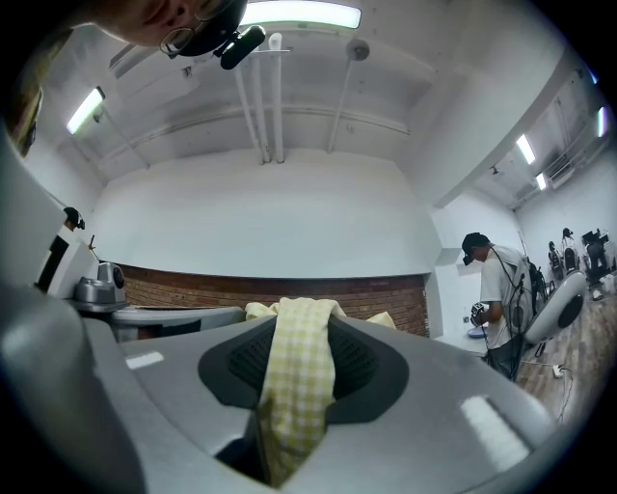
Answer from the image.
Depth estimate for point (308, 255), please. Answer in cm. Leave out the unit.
128.9
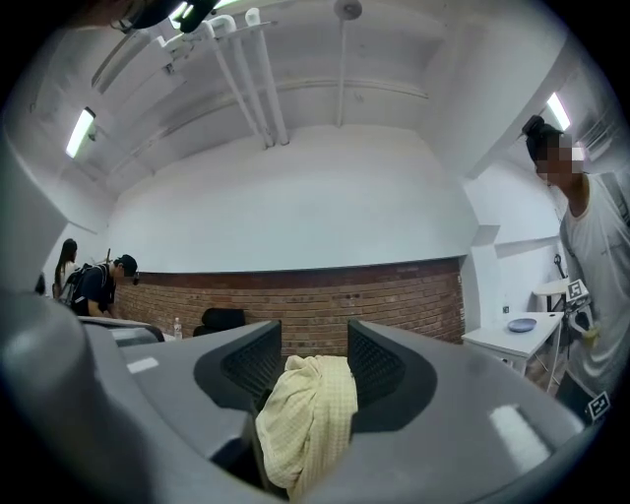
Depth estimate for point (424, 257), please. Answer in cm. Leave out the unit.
107.8
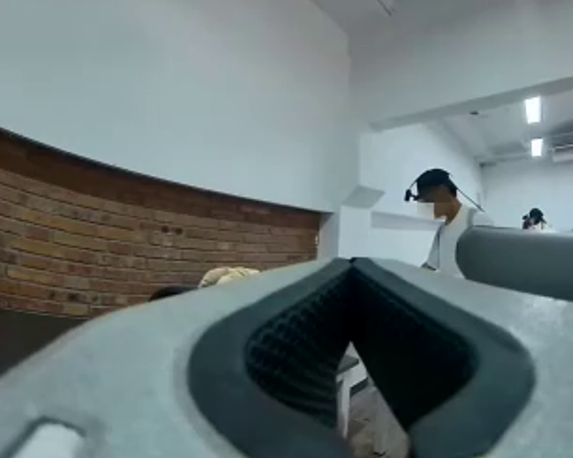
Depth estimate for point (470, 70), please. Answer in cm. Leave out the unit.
144.9
